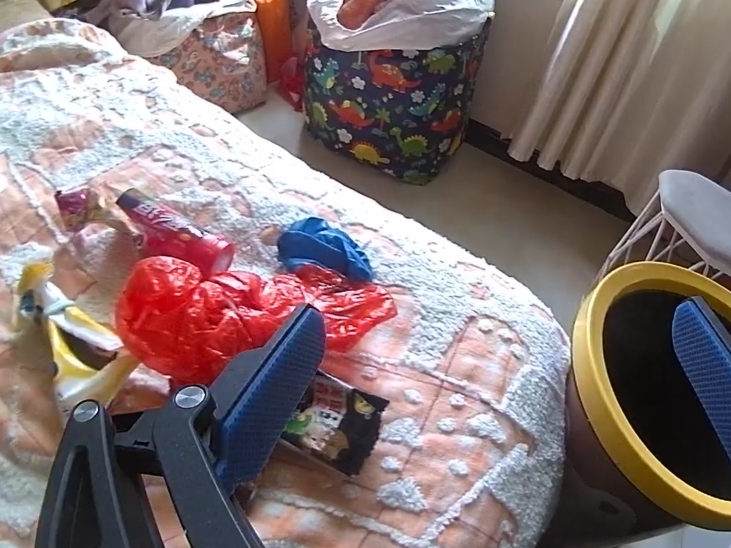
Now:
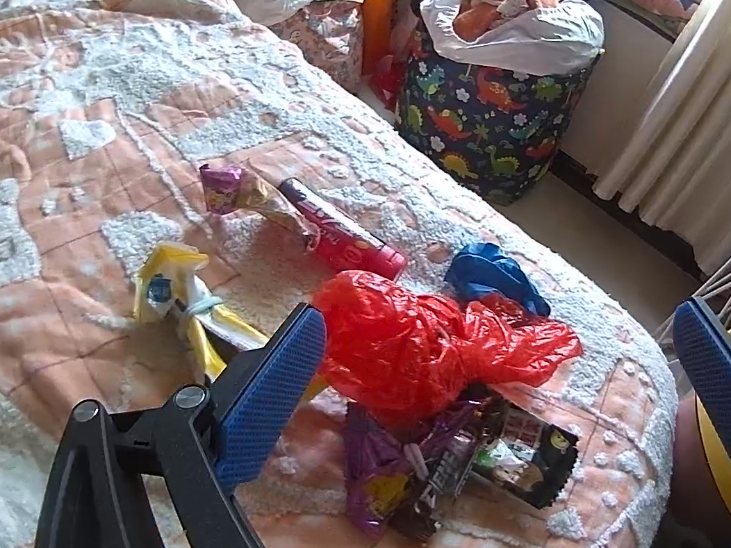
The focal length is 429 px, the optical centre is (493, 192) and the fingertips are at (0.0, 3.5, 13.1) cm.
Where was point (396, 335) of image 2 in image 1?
[175, 308]
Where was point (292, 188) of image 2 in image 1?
[129, 197]
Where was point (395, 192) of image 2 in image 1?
[232, 185]
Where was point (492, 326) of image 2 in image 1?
[292, 295]
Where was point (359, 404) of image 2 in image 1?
[174, 378]
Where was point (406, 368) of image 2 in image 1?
[183, 337]
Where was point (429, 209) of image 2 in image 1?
[264, 195]
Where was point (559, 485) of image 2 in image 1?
[366, 452]
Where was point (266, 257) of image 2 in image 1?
[118, 263]
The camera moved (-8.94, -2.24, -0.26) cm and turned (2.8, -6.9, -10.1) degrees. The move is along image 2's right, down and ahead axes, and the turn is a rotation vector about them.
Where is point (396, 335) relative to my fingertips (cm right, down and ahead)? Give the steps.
Same point in image 1: (175, 308)
Lens distortion: too large to triangulate
Estimated depth: about 16.0 cm
Right of the camera: about -3.8 cm
Down from the camera: about 5.7 cm
Offset = (right, down, depth) - fingertips = (-3.8, 5.7, 16.0) - (0.0, 3.5, 13.1) = (-3.8, 2.2, 2.9) cm
Between the fingers? no
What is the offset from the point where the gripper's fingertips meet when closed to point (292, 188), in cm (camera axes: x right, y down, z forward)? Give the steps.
Same point in image 1: (129, 197)
Lens distortion: too large to triangulate
Estimated depth: about 23.2 cm
Right of the camera: about -11.8 cm
Down from the camera: about -0.2 cm
Offset = (right, down, depth) - fingertips = (-11.8, -0.2, 23.2) - (0.0, 3.5, 13.1) = (-11.8, -3.7, 10.1) cm
Between the fingers? no
